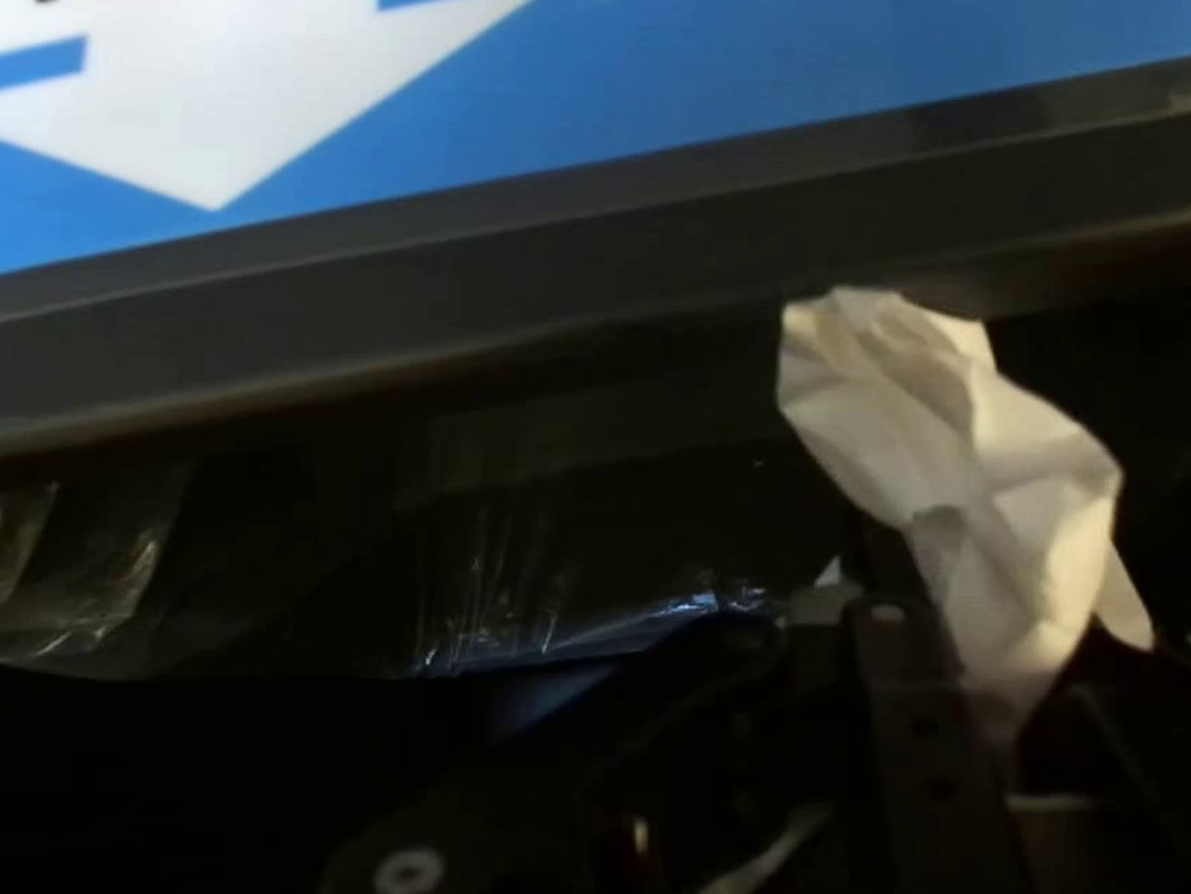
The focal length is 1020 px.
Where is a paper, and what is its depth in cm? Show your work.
Pixel: (990, 531)
Endpoints: (846, 289), (1083, 632)
Size in the image = sqrt((1083 - 846)^2 + (632 - 289)^2) = 417 px
Physical size ≈ 5.1 cm
Depth = focal length * physical size / size in the image = 1020 * 5.1 / 417 = 12.5 cm
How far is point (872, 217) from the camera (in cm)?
12.4
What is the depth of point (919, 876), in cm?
7.5
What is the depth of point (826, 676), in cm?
12.2
